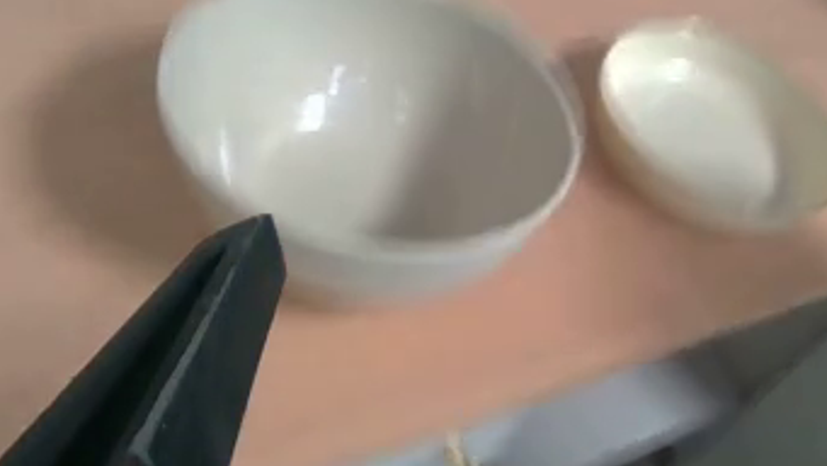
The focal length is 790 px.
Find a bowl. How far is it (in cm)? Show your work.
Position in the image: (723, 144)
Opposite edges: (609, 47), (807, 212)
Size in the image = sqrt((807 - 609)^2 + (212 - 47)^2) = 258 px
Physical size: about 13.3 cm
Distance from the camera = focal length * physical size / size in the image = 790 * 13.3 / 258 = 40.7 cm
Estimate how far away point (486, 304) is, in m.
0.30
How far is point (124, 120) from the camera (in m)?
0.30
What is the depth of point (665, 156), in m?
0.40
